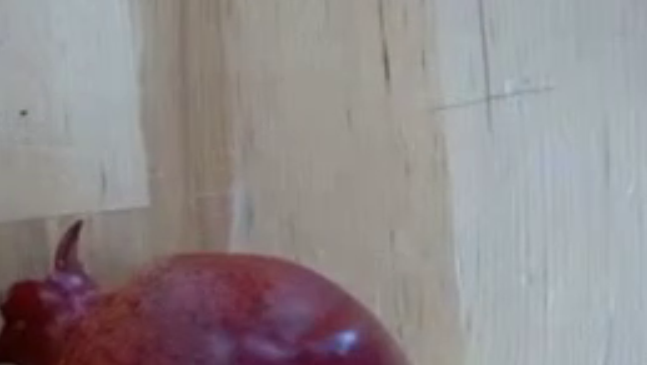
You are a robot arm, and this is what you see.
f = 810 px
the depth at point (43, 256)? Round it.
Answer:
11 cm
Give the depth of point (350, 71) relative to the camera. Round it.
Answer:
12 cm
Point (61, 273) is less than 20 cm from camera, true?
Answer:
Yes
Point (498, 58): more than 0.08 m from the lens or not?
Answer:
Yes
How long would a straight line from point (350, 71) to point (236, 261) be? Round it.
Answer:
4 cm
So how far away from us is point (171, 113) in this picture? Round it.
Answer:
12 cm
